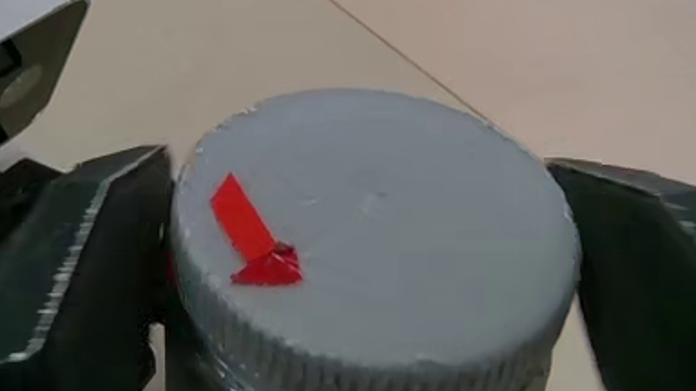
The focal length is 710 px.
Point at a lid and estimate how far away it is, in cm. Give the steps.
Position in the image: (376, 250)
Edges: (173, 241), (576, 270)
Span in the image = sqrt((576 - 173)**2 + (270 - 241)**2) = 404 px
True span ~ 4.4 cm
Distance from the camera = focal length * true span / span in the image = 710 * 4.4 / 404 = 7.7 cm
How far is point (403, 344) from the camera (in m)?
0.07
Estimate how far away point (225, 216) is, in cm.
7.9
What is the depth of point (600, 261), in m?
0.08
